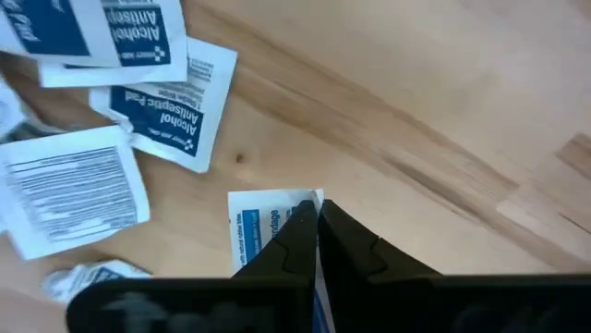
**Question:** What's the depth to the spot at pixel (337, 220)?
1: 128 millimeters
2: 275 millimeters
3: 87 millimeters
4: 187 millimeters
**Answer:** 3

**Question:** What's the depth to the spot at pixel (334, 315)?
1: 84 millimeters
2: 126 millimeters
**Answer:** 1

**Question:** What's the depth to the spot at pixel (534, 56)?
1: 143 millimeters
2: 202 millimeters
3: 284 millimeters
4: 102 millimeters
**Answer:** 4

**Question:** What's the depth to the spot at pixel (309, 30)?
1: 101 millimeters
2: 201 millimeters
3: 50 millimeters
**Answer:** 1

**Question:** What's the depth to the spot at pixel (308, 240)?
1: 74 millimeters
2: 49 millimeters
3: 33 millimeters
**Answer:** 1

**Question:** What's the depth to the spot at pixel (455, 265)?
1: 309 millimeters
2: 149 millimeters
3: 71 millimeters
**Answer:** 2

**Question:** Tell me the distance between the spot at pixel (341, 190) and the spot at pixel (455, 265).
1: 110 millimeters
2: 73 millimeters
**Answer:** 2

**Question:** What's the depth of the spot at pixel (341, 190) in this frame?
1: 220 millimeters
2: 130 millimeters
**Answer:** 2

